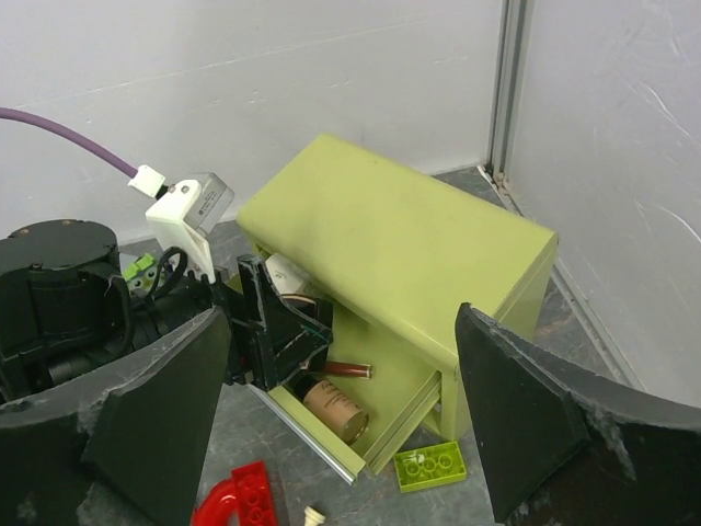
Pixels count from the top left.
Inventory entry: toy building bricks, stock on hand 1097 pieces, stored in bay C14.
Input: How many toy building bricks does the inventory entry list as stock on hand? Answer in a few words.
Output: 1097 pieces
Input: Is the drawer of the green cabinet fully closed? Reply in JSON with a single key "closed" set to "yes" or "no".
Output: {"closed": "no"}
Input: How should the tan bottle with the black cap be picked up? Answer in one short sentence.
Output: Grip it gently around its body and lift it clear of the drawer sides.
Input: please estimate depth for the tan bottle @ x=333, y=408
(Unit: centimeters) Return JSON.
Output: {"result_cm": 40.6}
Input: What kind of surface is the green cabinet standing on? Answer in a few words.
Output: A dark grey, marbled floor
